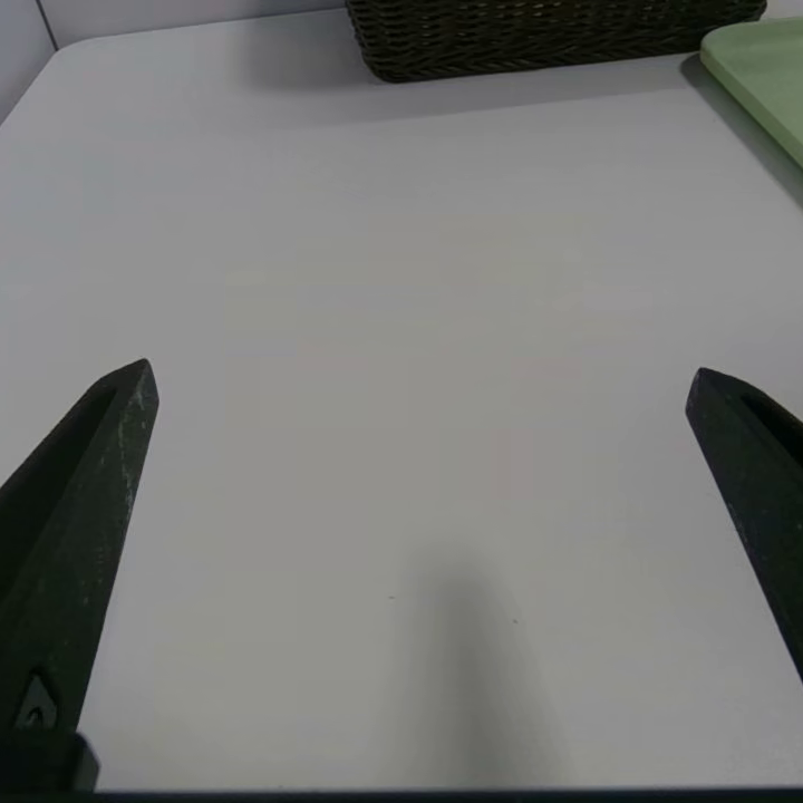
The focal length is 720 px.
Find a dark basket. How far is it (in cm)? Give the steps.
Pixel: (425, 37)
Edges: (358, 41), (700, 41)
Size in the image = 700 − 358 = 342 px
Physical size ≈ 20.5 cm
Depth = focal length × physical size ÷ size in the image = 720 × 20.5 ÷ 342 = 43.2 cm
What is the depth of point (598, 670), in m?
0.175
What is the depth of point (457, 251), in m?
0.307
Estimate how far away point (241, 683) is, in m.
0.182
